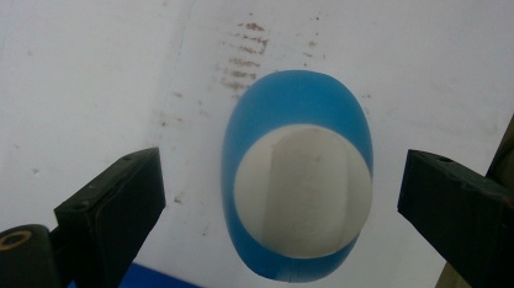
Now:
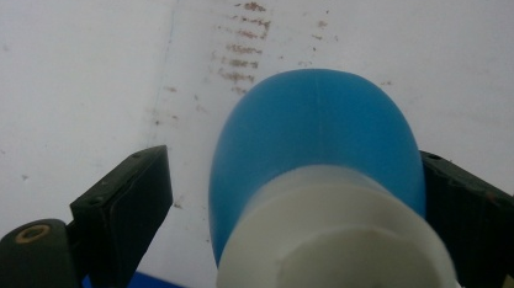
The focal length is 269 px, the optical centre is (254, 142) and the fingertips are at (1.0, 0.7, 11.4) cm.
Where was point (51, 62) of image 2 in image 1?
[68, 65]
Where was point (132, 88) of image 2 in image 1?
[142, 92]
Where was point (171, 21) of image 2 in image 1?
[182, 36]
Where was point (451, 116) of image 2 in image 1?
[422, 126]
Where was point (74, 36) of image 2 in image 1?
[91, 43]
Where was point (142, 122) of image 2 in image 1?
[149, 123]
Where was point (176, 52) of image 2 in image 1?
[184, 62]
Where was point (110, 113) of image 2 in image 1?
[120, 114]
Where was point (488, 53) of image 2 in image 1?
[452, 74]
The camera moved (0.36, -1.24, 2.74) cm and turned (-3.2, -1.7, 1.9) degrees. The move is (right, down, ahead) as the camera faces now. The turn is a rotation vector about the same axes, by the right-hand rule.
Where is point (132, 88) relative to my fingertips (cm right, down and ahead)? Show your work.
Same point in image 1: (142, 92)
Lens distortion: small
Corrected for the turn = (142, 92) rotated by (3.2, 1.7, -1.9) degrees = (148, 81)
Disparity in x = 148 - 132 = 16 px
Pixels from centre = 148 - 254 = -106 px
Depth = (focal length * move right - pixels from centre * move ahead) / disparity = (269 * 0.36 - (-106) * 2.74) / 16 = (96.84 - (-290.44)) / 16 = 387.28 / 16 = 24.2 cm
Right of the camera = (x - centre x) * depth / focal length = (132 - 254) * 24.2 / 269 = -11.0 cm
Down from the camera = (y - centre y) * depth / focal length = (88 - 142) * 24.2 / 269 = -4.9 cm
From the fingertips = (right, down, depth) - fingertips = (-11.0, -4.9, 24.2) - (1.0, 0.7, 11.4) = (-12.0, -5.6, 12.8) cm
Would closing now pinch that exact spot? no
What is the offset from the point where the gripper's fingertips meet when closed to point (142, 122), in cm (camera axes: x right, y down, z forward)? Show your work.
Same point in image 1: (149, 123)
Lens distortion: small
Corrected for the turn = (149, 123) rotated by (3.2, 1.7, -1.9) degrees = (157, 111)
Disparity in x = 157 - 142 = 15 px
Pixels from centre = 157 - 254 = -97 px
Depth = (focal length * move right - pixels from centre * move ahead) / disparity = (269 * 0.36 - (-97) * 2.74) / 15 = (96.84 - (-265.78)) / 15 = 362.62 / 15 = 24.2 cm
Right of the camera = (x - centre x) * depth / focal length = (142 - 254) * 24.2 / 269 = -10.1 cm
Down from the camera = (y - centre y) * depth / focal length = (122 - 142) * 24.2 / 269 = -1.8 cm
From the fingertips = (right, down, depth) - fingertips = (-10.1, -1.8, 24.2) - (1.0, 0.7, 11.4) = (-11.1, -2.5, 12.8) cm
Would closing now pinch that exact spot? no
